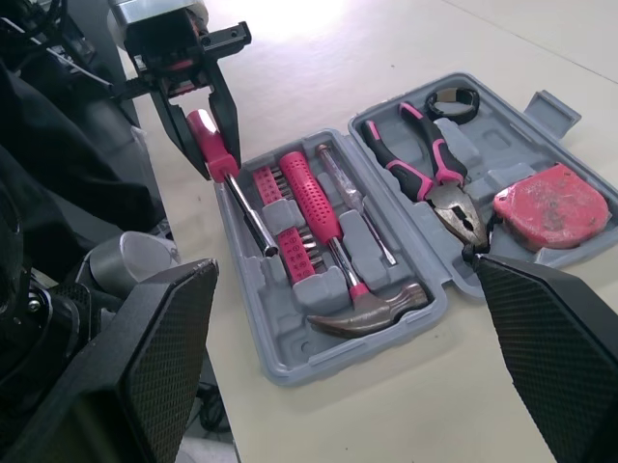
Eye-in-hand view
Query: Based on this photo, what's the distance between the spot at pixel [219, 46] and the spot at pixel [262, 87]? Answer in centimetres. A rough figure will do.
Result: My estimate is 20 cm.
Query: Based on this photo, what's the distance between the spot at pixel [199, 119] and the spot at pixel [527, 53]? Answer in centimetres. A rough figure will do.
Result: My estimate is 32 cm.
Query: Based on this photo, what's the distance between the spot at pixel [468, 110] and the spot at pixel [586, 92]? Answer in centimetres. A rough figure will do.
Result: My estimate is 10 cm.
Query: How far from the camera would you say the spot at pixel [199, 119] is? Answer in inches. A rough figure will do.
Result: About 11 in.
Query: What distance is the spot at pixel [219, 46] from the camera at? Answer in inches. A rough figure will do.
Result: Close to 10 in.
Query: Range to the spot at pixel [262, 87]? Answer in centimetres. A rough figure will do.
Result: 45 cm from the camera.
